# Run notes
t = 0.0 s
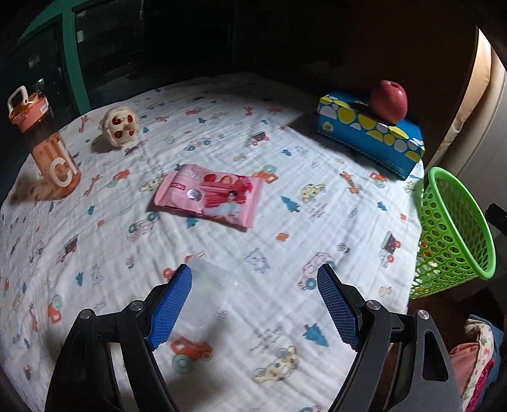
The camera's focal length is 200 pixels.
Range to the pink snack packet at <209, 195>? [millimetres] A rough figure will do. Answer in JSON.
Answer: {"estimate_mm": 243}
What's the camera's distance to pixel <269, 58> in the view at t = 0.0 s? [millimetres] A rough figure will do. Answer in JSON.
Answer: {"estimate_mm": 574}
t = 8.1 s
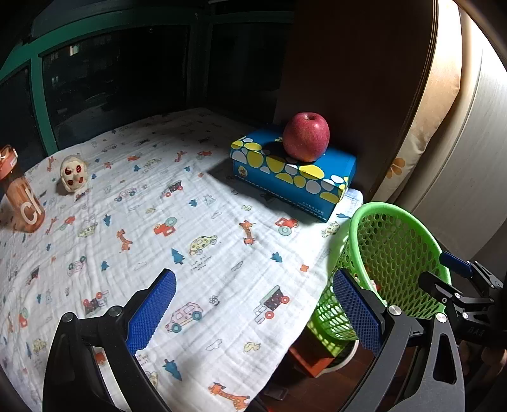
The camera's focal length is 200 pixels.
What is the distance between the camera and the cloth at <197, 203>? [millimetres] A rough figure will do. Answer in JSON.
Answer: {"estimate_mm": 351}
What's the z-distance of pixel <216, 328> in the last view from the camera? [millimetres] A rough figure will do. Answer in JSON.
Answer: {"estimate_mm": 205}
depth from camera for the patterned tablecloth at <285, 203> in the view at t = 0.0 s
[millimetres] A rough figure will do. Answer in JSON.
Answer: {"estimate_mm": 253}
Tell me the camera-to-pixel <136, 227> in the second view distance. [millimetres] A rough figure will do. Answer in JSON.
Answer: {"estimate_mm": 296}
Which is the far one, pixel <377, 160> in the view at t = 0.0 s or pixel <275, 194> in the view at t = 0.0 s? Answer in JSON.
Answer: {"estimate": "pixel <377, 160> in the view at t = 0.0 s"}
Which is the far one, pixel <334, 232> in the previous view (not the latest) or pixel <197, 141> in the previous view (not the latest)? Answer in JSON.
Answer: {"estimate": "pixel <197, 141> in the previous view (not the latest)"}
